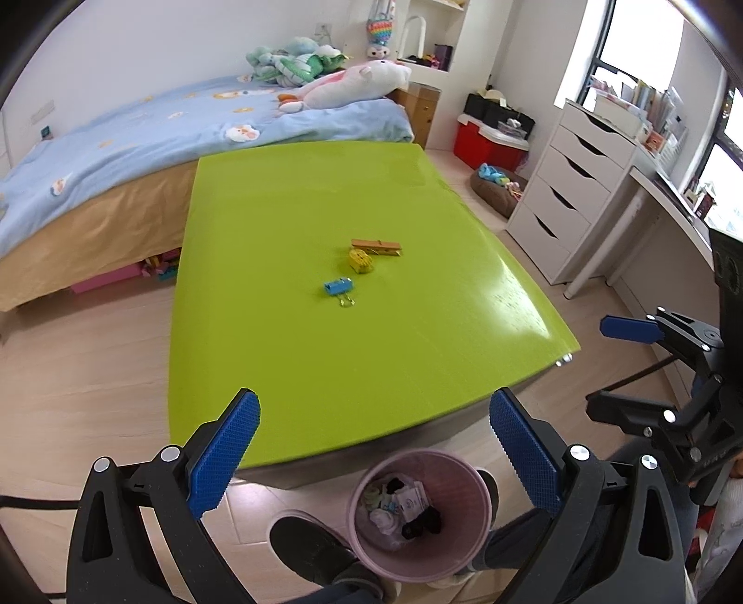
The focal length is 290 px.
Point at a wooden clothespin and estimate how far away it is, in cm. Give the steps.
Position in the image: (377, 246)
Endpoints: (351, 244), (401, 250)
Span in pixels = sqrt((401 - 351)^2 + (250 - 244)^2) = 50 px
True span ≈ 6.1 cm
Depth = focal length * true span / span in pixels = 290 * 6.1 / 50 = 35.4 cm
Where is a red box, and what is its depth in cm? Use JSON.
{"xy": [487, 144], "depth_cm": 137.5}
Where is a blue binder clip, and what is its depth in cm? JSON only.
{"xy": [337, 287], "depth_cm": 28.6}
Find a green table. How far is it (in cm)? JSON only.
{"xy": [287, 353], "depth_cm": 24.1}
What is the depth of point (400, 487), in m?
0.474
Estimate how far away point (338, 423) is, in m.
0.213
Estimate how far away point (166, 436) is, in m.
0.473
